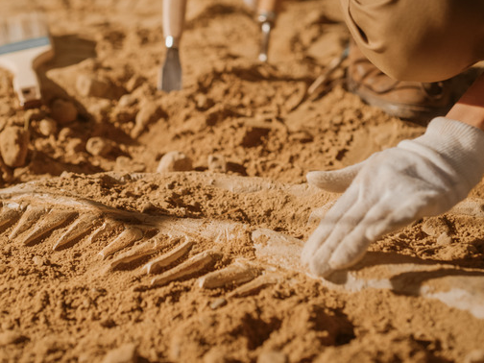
Query: Figure out whether the point at 147,297 or the trowel at 173,25 is nearer the camera.
Result: point at 147,297
Query: I want to know how far the long bone fragment at 187,268 is from the camera. [mm] Digits only.
Result: 607
Query: How far is the trowel at 173,25 from the white work glove at 395,190? [mm] Digits only.
Result: 478
Query: closer one? the white work glove at 395,190 / the point at 137,109
Result: white work glove at 395,190
